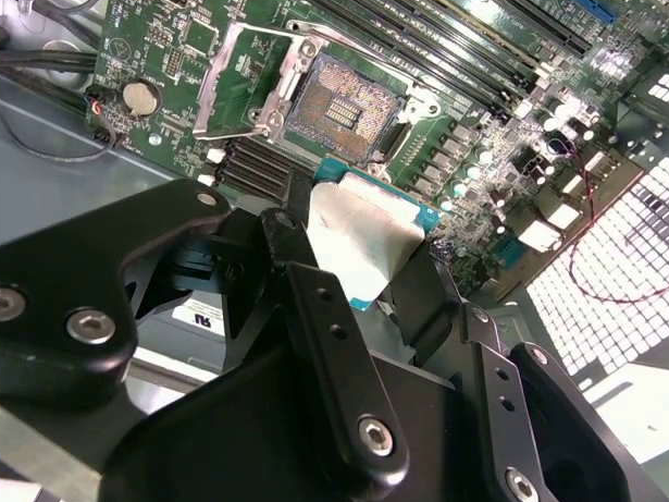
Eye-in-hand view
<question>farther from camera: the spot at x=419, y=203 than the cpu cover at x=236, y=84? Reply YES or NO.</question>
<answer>NO.</answer>
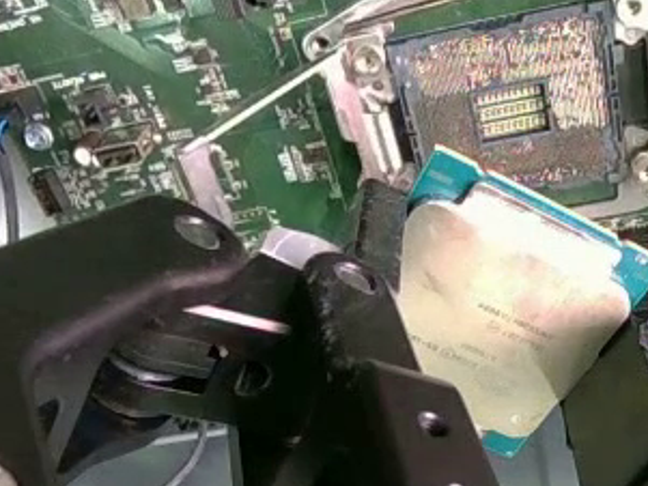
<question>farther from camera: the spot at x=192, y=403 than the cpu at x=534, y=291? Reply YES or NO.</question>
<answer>NO.</answer>
